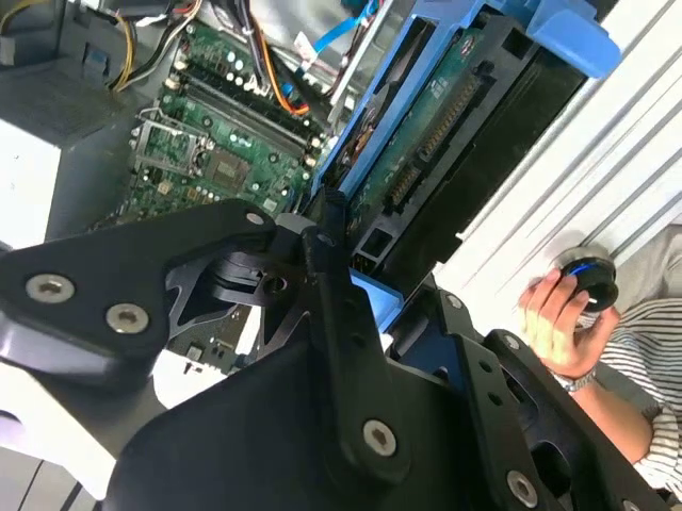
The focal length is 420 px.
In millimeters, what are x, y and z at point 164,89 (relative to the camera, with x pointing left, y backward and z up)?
(173, -414, 161)

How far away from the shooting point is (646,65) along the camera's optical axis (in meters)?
0.38

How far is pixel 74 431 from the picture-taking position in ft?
0.20

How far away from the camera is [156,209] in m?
0.49

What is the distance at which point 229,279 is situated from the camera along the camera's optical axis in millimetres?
111

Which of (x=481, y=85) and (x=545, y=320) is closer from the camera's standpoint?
(x=481, y=85)

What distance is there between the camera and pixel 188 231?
9.5 centimetres

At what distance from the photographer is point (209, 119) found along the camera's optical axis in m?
0.43

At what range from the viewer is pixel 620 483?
84mm

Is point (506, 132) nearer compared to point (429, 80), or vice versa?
point (506, 132)

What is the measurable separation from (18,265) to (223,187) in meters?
0.41

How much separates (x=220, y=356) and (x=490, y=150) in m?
0.38

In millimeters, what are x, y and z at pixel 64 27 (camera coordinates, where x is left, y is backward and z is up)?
(264, -401, 216)

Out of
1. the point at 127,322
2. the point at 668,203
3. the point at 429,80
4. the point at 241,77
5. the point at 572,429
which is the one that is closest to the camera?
the point at 127,322

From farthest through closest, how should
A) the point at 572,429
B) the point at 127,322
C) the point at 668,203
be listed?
the point at 668,203, the point at 572,429, the point at 127,322

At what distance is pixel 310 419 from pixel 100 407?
0.03 m

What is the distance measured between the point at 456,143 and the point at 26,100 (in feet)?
1.18

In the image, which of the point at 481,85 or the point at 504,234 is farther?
the point at 504,234

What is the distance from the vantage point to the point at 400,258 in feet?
0.43

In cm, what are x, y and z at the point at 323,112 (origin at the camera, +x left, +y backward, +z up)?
(1.3, -35.2, 11.7)

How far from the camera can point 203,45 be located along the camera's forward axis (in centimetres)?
39.0

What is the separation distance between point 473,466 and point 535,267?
48.3cm
